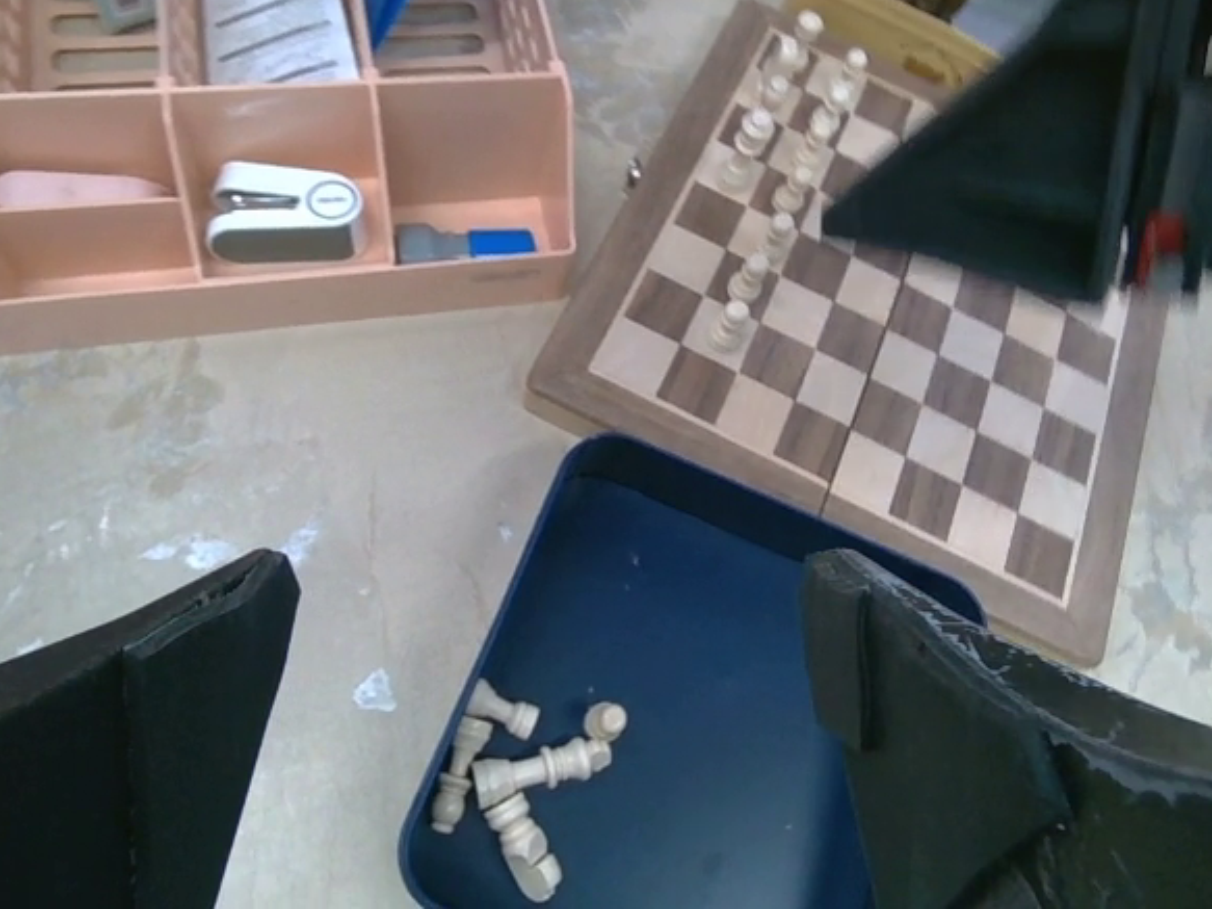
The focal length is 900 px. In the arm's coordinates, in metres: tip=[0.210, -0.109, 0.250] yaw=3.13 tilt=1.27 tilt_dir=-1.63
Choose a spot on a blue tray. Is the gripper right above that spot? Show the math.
Blue tray: at (649, 608)
Where the gripper would land: (487, 723)
Offset right in the picture ~ 0.068 m
Offset up in the picture ~ 0.051 m
Picture right, in the arm's axes = (cos(yaw), sin(yaw)) = (cos(3.13), sin(3.13)) = (-1.000, 0.012)
Picture up, in the arm's axes = (-sin(yaw), cos(yaw)) = (-0.012, -1.000)
Move = offset right * picture right + offset up * picture up = 0.068 * (-1.000, 0.012) + 0.051 * (-0.012, -1.000) = (-0.069, -0.050) m
Target = tip + move = (0.210, -0.109) + (-0.069, -0.050) = (0.141, -0.159) m
Length of the move = sqrt((-0.069)**2 + (-0.050)**2) = 0.085 m
Lined up (within 0.02 m)? 0.085 >= 0.02, so no
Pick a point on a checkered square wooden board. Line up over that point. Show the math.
Checkered square wooden board: at (926, 400)
Where the gripper would land: (487, 723)
Offset right in the picture ~ 0.201 m
Offset up in the picture ~ 0.151 m
Picture right, in the arm's axes = (cos(yaw), sin(yaw)) = (cos(3.13), sin(3.13)) = (-1.000, 0.012)
Picture up, in the arm's axes = (-sin(yaw), cos(yaw)) = (-0.012, -1.000)
Move = offset right * picture right + offset up * picture up = 0.201 * (-1.000, 0.012) + 0.151 * (-0.012, -1.000) = (-0.203, -0.149) m
Target = tip + move = (0.210, -0.109) + (-0.203, -0.149) = (0.007, -0.258) m
Length of the move = sqrt((-0.203)**2 + (-0.149)**2) = 0.252 m
Lined up to begin with (within 0.02 m)? 0.252 >= 0.02, so no
